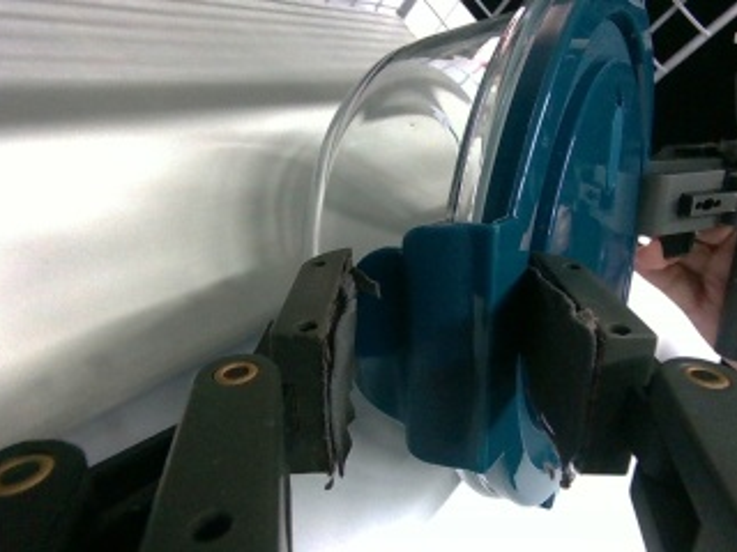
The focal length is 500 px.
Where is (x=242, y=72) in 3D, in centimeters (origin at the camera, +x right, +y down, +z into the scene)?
(-5.4, -8.7, 21.5)

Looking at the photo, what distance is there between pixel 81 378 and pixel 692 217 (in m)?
0.21

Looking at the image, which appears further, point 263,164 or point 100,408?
point 263,164

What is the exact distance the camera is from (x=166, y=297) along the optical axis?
5.67 inches

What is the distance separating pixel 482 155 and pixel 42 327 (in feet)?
0.36

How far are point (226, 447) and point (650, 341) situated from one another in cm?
5.6

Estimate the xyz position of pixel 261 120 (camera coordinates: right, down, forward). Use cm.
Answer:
(-4.4, -6.4, 20.6)

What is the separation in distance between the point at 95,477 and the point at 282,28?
24.2 cm

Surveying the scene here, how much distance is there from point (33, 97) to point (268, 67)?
0.10 meters

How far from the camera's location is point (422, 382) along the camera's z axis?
99mm

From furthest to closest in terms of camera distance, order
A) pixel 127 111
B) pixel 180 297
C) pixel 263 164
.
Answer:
1. pixel 263 164
2. pixel 127 111
3. pixel 180 297

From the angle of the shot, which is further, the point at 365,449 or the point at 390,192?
the point at 390,192

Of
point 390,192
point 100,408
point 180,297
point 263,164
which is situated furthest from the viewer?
point 390,192

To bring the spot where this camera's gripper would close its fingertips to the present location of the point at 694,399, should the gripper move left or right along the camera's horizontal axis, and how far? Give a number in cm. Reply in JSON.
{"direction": "right", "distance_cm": 2.2}

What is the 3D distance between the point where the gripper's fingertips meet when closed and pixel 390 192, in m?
0.12

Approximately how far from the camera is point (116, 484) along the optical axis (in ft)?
0.21

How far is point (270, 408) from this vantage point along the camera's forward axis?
0.06 metres

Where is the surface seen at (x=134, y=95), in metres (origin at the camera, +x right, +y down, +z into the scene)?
(-0.080, -0.062, 0.174)

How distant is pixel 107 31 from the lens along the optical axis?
0.18m

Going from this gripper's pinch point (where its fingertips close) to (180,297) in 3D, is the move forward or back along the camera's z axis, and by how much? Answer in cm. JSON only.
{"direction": "forward", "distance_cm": 3.4}

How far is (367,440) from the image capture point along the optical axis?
0.569 ft

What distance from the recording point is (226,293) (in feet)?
0.51

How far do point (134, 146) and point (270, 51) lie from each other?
0.10m

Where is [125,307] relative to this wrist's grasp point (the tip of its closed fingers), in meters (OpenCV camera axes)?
(-0.081, 0.002, 0.024)

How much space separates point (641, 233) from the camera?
7.43 inches

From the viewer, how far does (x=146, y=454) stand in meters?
0.07
